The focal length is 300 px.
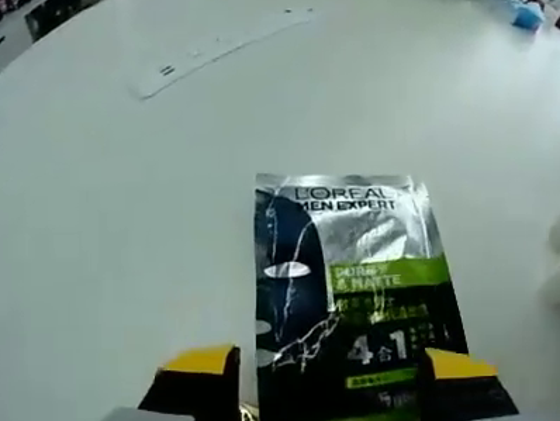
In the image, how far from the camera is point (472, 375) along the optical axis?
0.232ft

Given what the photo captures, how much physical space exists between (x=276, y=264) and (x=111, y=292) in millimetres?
110

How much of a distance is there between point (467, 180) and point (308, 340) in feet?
0.56

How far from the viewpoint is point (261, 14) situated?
0.36 m

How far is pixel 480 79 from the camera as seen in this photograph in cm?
28.2

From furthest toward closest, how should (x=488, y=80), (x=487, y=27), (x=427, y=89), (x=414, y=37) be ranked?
(x=487, y=27)
(x=414, y=37)
(x=488, y=80)
(x=427, y=89)

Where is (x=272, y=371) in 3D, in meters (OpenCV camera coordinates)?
(-0.007, 0.081, 0.136)

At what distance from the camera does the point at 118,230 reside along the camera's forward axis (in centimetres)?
18.8

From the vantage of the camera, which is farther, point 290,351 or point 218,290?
point 218,290

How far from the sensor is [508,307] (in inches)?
5.65

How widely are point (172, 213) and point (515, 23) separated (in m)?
0.85

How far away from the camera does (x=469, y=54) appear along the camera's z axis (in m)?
0.32

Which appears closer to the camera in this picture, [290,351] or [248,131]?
[290,351]

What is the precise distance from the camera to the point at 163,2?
1.424 ft

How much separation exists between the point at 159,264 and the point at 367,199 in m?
0.14

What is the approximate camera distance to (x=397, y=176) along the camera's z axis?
0.20m

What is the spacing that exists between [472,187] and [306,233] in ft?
0.45

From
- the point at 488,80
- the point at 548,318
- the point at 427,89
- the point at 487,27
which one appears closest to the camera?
the point at 548,318

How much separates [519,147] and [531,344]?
196 mm

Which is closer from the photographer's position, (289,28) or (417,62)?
(417,62)

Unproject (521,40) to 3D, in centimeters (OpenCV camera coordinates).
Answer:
(49.7, -38.2, 40.2)

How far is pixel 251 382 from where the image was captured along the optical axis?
0.453 feet

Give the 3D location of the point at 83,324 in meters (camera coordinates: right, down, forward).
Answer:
(-0.132, 0.071, 0.154)
